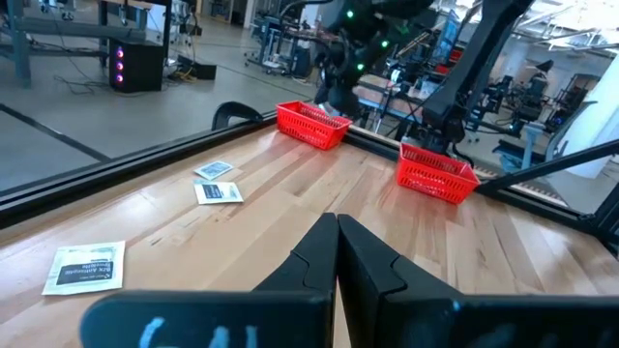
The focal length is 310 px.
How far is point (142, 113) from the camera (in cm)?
247.0
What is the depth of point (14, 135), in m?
1.75
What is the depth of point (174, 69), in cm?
335.0
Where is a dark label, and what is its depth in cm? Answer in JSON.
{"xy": [95, 271], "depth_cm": 25.9}
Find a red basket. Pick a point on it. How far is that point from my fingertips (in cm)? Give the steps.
Where the fingertips would meet: at (341, 232), depth ≈ 11.0 cm
Red basket: at (441, 177), depth ≈ 57.3 cm
Ahead = object depth − fingertip depth = 57.3 − 11.0 = 46.3 cm
Right of the fingertips ≈ 22.7 cm
Down from the fingertips ≈ -1.9 cm
Straight-line distance = √(ahead² + right² + down²) = √(46.3² + 22.7² + (-1.9)²) = 51.6 cm
